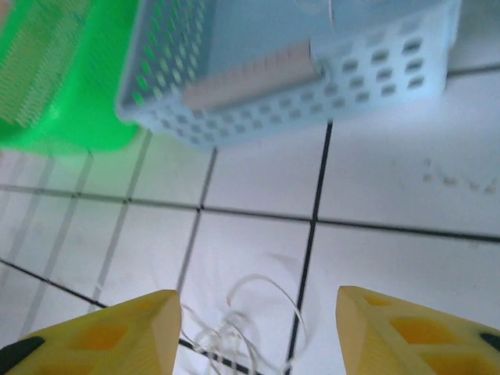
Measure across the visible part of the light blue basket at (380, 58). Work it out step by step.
True size ≈ 20.9 cm
Edge pixels: (123, 74), (446, 74)
Size in pixels = 446 - 123 = 323 px
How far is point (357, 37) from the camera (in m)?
0.13
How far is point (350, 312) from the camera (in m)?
0.08
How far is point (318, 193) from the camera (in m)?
0.21
